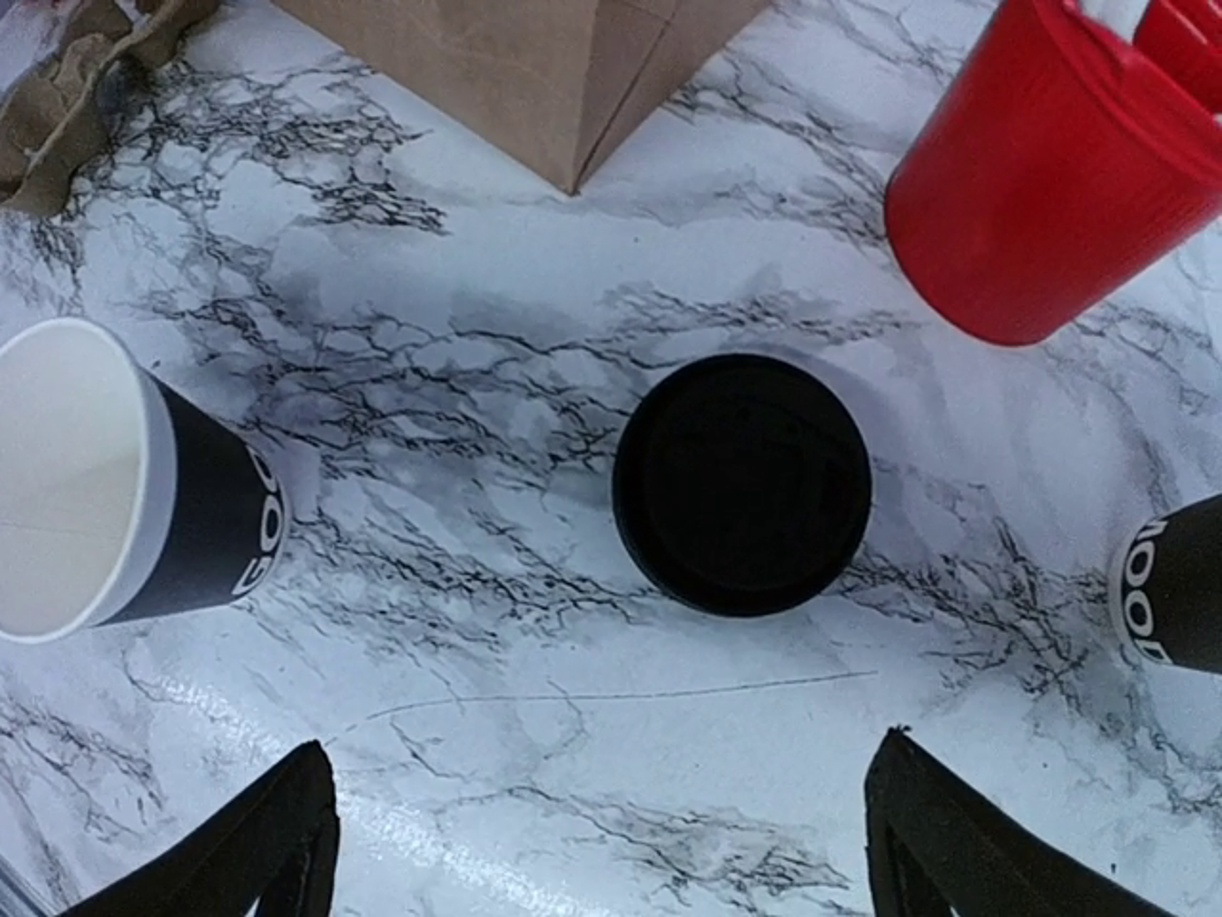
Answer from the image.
Operator: What width must the gripper clear to close on the black lid?
Robot: That'd be about 84 mm.
Operator: Does the black lid or the cup at (x=138, y=511) sit farther from the camera?
Robot: The black lid, it's more distant.
Operator: Can you estimate how far the black lid at (x=739, y=463) is from the cup at (x=138, y=511)?
Robot: About 171 mm apart.
